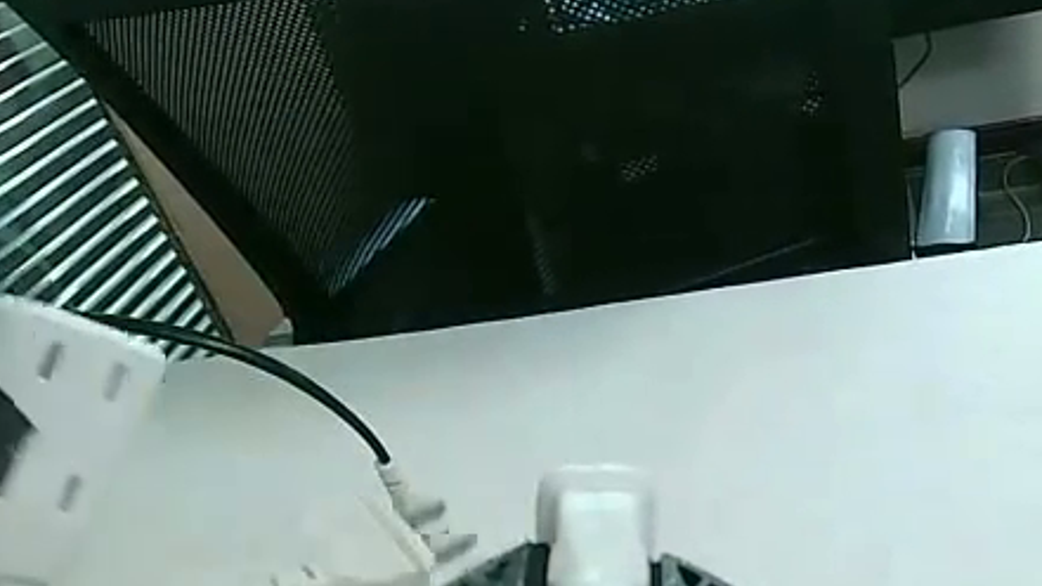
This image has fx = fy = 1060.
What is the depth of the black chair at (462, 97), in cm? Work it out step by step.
True size: about 43.4 cm
Opposite edges: (147, 145), (891, 34)
Size in the image = sqrt((891 - 147)^2 + (145 - 34)^2) = 752 px
Depth = focal length * true size / size in the image = 1060 * 43.4 / 752 = 61.2 cm
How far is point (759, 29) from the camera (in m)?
0.555
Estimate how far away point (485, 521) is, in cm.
38.9
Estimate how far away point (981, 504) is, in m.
0.344
